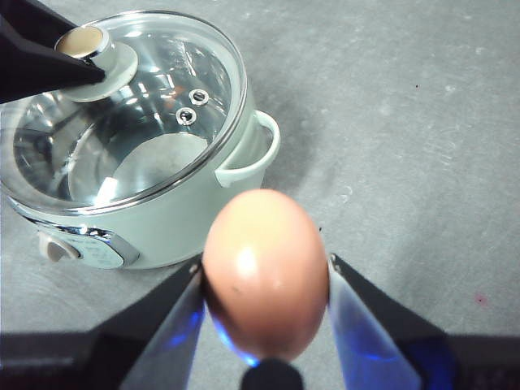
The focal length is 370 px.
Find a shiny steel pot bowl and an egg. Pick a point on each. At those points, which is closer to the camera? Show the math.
Shiny steel pot bowl: pixel (123, 166), depth ≈ 43.5 cm
Egg: pixel (266, 274), depth ≈ 10.5 cm
Depths: 10.5 < 43.5
Answer: egg
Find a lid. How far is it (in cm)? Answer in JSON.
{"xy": [100, 146], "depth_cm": 43.3}
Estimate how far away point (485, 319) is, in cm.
32.8
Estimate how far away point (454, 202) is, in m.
0.388
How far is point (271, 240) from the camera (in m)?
0.110
